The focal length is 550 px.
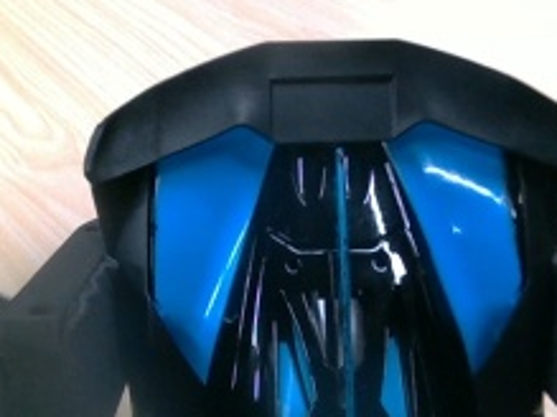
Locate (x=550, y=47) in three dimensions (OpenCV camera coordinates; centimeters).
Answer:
(16.9, -10.0, 34.3)

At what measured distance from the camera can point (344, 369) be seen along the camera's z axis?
77 millimetres

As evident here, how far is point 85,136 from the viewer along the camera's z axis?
1.075 feet

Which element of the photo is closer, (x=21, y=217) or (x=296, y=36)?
(x=21, y=217)

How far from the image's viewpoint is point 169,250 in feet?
0.25

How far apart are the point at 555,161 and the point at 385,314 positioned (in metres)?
0.03

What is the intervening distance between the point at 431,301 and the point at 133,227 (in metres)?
0.04

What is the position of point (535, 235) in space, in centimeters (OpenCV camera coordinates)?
(3.5, 0.4, 7.6)

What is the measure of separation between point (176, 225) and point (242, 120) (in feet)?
0.06

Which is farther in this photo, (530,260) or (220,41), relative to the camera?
(220,41)

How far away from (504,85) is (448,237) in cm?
2.2

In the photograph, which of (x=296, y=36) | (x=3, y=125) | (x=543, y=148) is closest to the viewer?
(x=543, y=148)

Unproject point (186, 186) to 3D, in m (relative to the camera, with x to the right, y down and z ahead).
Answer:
(-0.013, -0.003, 0.077)

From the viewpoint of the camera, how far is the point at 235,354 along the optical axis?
7.7cm

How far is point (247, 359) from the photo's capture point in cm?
7.7

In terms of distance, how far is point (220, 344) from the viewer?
75 mm

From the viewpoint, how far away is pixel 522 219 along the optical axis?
0.08 metres

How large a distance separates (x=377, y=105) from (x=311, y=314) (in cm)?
3.0

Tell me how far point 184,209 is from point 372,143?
0.03m

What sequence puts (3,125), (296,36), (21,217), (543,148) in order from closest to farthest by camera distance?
(543,148) → (21,217) → (3,125) → (296,36)

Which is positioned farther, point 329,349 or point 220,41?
point 220,41

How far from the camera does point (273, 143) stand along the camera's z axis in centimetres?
7.5

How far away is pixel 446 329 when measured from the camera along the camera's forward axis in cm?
7.6
